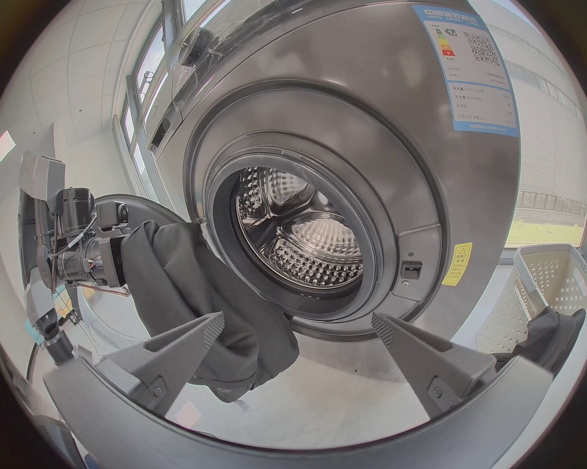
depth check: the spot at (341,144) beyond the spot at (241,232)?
no
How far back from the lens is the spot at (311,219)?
about 21.1 inches
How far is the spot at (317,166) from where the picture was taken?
about 5.6 inches
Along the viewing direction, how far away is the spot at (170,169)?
about 10.7 inches
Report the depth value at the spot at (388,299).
about 7.1 inches
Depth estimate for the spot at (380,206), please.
about 5.4 inches
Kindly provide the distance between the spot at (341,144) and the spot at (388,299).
about 7.6 inches
